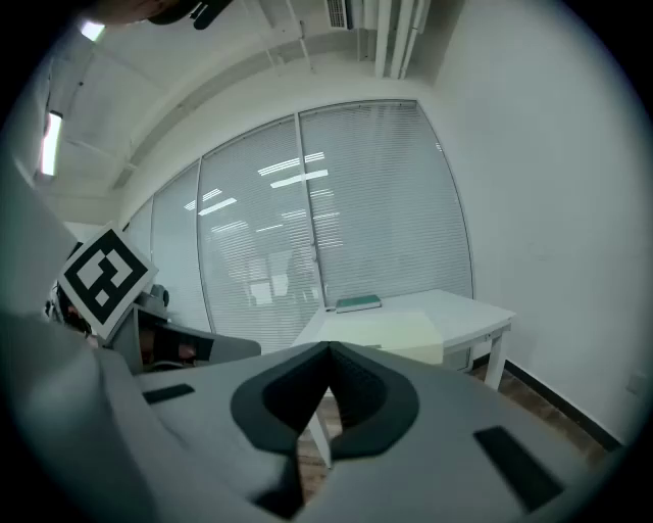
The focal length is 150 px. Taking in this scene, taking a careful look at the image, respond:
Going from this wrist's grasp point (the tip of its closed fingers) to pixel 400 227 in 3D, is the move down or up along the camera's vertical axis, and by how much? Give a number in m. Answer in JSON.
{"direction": "up", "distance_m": 0.284}

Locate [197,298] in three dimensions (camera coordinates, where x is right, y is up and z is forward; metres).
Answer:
(-1.287, -0.360, 1.236)

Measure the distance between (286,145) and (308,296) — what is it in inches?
48.05

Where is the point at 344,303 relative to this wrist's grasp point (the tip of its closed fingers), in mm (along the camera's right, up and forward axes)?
(104, -194, 788)

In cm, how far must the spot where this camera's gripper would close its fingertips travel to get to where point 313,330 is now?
58.1

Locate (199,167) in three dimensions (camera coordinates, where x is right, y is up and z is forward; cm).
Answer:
(-140.4, 104.1, 123.7)

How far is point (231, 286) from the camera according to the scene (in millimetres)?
1162

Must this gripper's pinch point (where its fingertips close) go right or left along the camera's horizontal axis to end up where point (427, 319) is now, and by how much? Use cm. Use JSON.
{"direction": "right", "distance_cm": 29.9}

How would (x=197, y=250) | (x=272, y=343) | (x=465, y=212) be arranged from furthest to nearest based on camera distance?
(x=197, y=250) → (x=272, y=343) → (x=465, y=212)

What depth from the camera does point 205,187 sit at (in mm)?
1229

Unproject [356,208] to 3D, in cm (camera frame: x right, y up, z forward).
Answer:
(19.3, 36.0, 100.0)

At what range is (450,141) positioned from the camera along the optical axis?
77.2cm

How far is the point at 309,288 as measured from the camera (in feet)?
3.419

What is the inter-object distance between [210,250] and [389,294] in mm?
1521

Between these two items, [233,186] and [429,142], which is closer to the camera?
[429,142]

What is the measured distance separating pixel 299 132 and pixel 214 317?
180.1 cm

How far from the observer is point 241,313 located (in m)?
1.148

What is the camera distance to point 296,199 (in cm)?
105.5

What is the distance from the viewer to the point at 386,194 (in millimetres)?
967

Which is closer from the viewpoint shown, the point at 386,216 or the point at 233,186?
the point at 386,216

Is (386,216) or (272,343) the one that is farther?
(272,343)

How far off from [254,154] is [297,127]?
0.443 meters

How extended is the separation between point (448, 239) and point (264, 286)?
1.360m

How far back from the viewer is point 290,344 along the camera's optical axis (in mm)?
1076

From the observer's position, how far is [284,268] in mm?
1073

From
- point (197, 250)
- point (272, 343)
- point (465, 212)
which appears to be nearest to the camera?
point (465, 212)

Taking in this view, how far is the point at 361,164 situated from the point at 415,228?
1.925 feet
